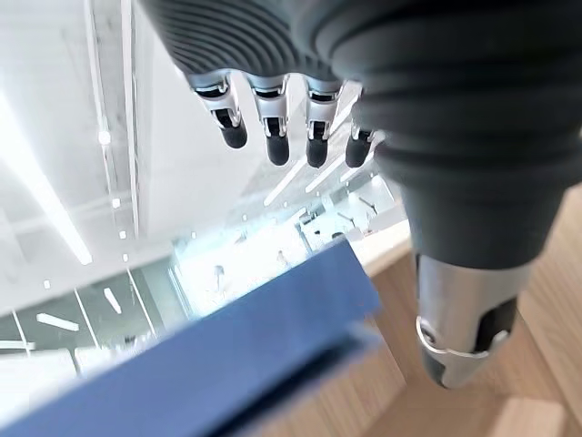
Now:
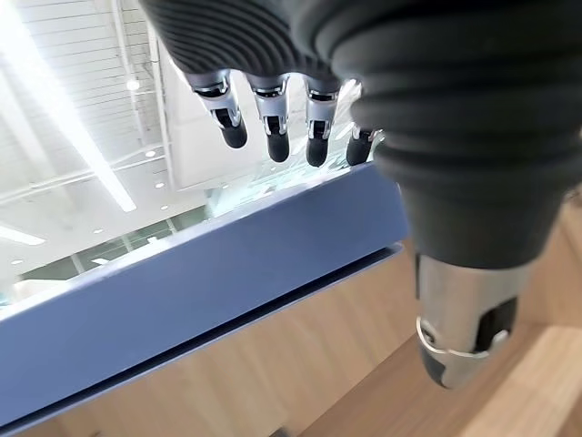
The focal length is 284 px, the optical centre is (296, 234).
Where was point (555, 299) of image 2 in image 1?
[515, 369]
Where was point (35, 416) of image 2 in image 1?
out of view
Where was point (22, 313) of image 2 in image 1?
out of view
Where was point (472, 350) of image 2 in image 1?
on the gripper
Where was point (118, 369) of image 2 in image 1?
out of view
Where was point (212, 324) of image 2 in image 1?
out of view
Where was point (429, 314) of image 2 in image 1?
on the gripper
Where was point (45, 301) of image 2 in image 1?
out of view
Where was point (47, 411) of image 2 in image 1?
out of view
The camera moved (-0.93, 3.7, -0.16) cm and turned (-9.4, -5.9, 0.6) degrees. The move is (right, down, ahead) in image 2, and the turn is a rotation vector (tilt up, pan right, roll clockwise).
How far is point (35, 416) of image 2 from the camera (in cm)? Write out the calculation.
In image 1: out of view, so can't triangulate
Depth by eye ≈ 13.5 cm
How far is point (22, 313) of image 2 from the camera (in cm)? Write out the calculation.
In image 1: out of view, so can't triangulate
Depth by eye ≈ 12.4 cm
